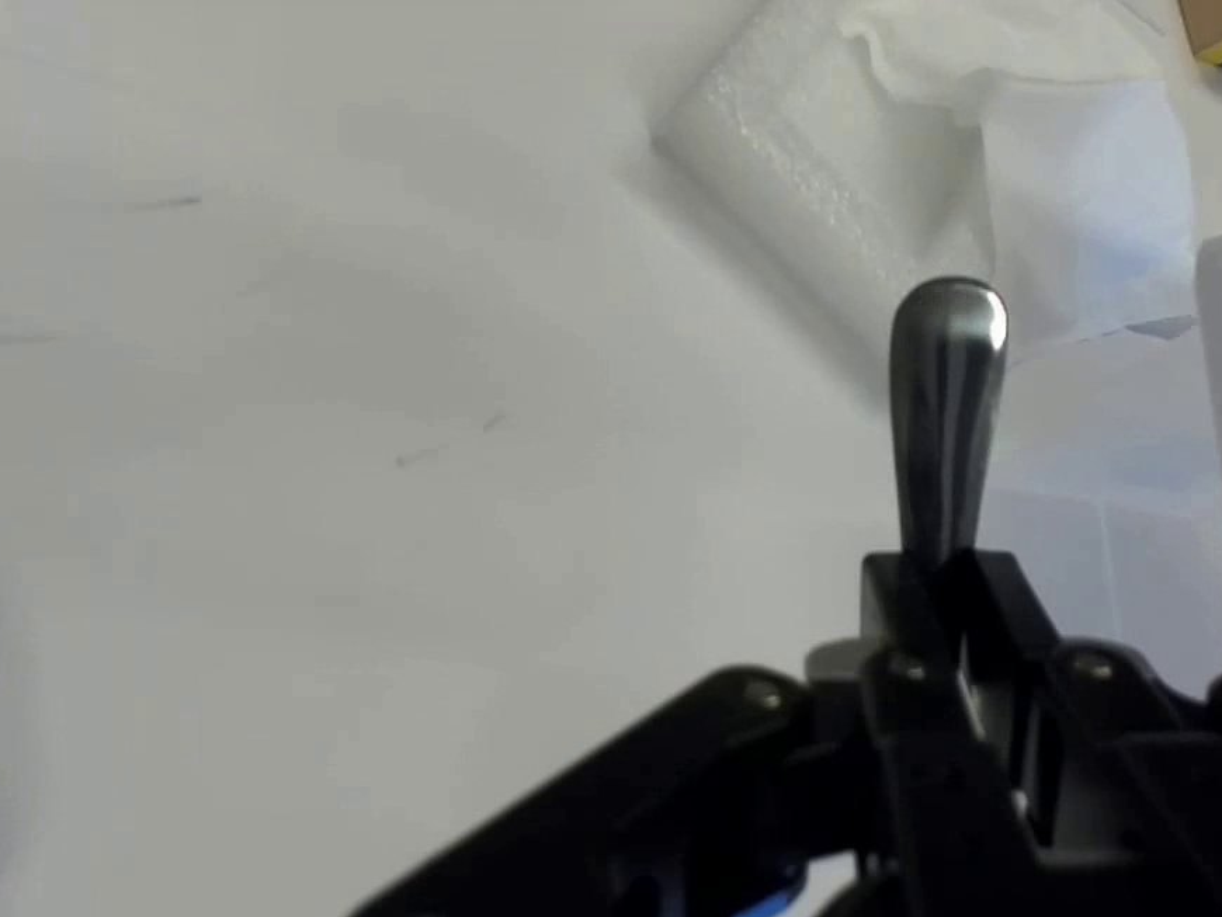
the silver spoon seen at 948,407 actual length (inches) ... 1.9
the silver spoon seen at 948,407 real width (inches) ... 0.7
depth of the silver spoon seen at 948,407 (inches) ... 6.5
